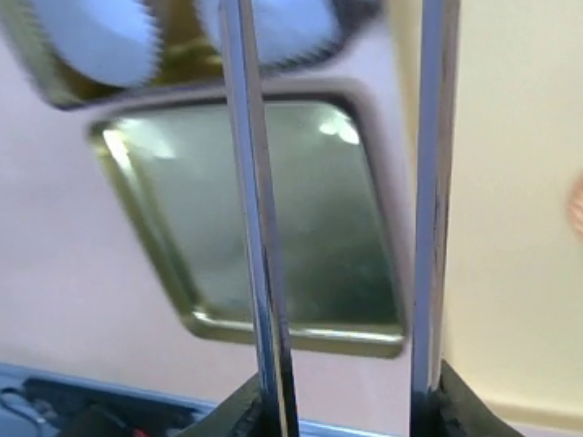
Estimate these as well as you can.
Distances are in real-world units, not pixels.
| spatial distance the point at (241, 341) to the point at (393, 343) | 116 mm |
| the point at (551, 257) camera distance | 324 mm |
| depth to the point at (393, 343) | 406 mm |
| camera-nearest of the point at (462, 333) and the point at (398, 124) | the point at (398, 124) |
| the point at (387, 332) camera depth | 408 mm |
| the point at (241, 341) rearward offset from the point at (400, 147) | 132 mm |
| distance the point at (551, 257) to the point at (387, 332) | 125 mm |
